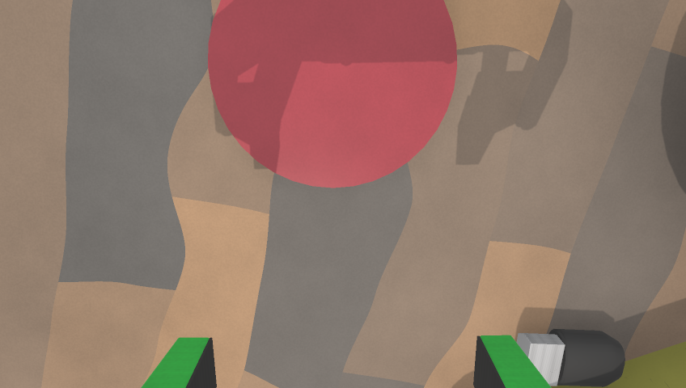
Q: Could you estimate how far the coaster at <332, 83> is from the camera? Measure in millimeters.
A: 178 mm
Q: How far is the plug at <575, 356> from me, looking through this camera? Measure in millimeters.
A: 193 mm
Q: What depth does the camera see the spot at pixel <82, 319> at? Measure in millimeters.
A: 205 mm
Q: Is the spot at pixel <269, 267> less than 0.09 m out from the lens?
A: no
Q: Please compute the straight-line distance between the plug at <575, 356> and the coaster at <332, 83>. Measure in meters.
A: 0.146 m
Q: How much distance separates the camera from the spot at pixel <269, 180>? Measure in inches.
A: 7.5 in
